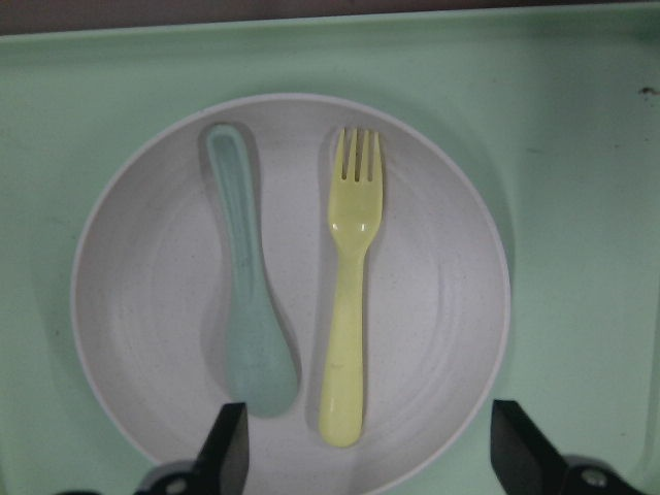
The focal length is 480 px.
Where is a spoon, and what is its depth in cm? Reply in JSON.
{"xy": [260, 370], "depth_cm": 24.2}
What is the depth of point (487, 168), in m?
0.232
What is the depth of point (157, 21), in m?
0.213
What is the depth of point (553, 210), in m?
0.237
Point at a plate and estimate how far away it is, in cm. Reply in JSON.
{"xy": [152, 273], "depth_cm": 23.1}
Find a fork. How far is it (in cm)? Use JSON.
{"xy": [356, 190], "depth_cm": 22.2}
